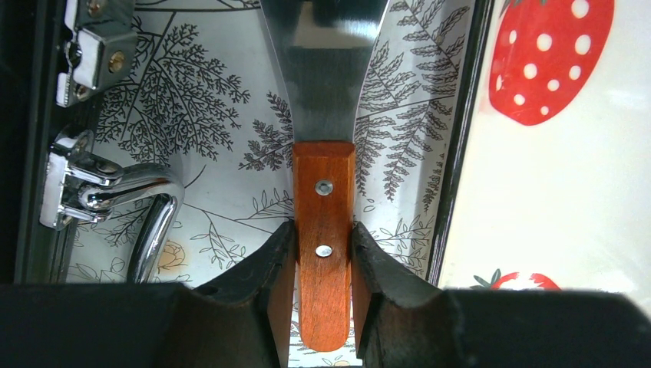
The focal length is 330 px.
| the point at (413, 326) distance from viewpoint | 4.7 cm |
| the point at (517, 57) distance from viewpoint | 11.1 cm |
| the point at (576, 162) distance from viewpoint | 13.5 cm |
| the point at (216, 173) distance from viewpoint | 13.4 cm |
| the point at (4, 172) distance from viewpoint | 8.4 cm |
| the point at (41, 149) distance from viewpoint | 8.3 cm |
